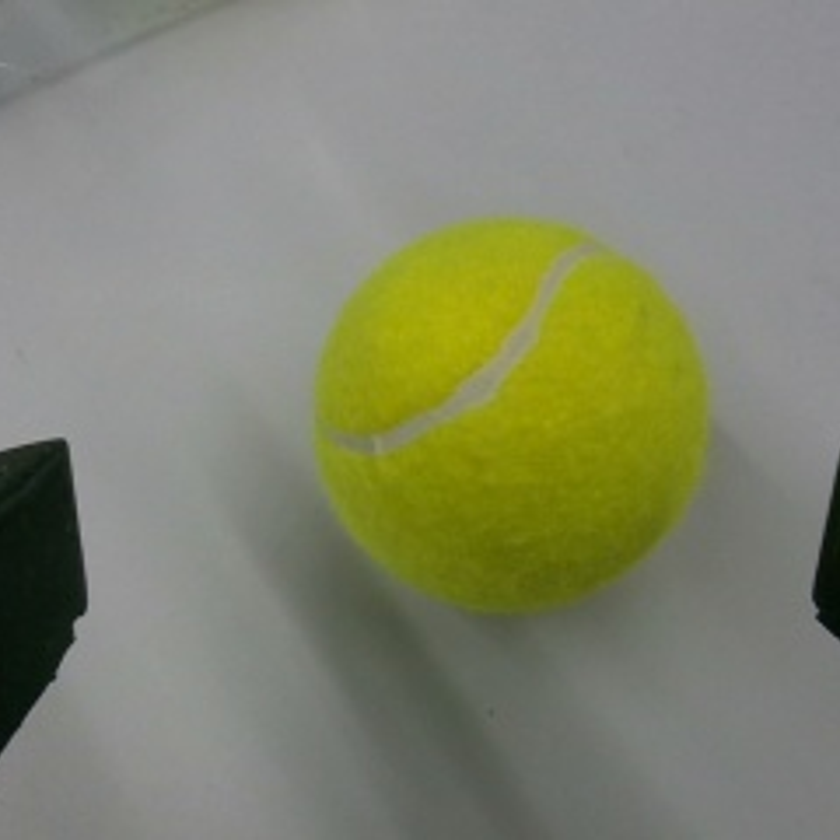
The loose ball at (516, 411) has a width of 5.9 cm.
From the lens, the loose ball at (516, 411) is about 10.1 cm away.
